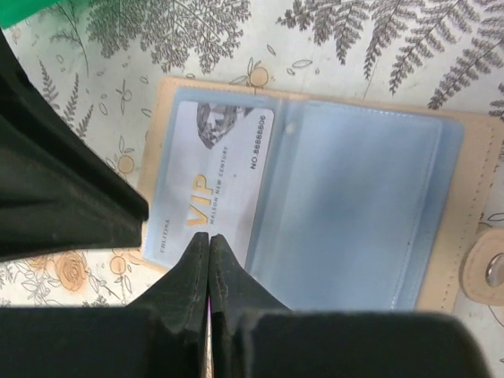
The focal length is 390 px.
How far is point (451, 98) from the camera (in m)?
0.149
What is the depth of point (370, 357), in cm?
3.1
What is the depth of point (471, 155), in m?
0.145
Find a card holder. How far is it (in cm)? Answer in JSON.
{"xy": [352, 228], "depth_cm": 16.6}
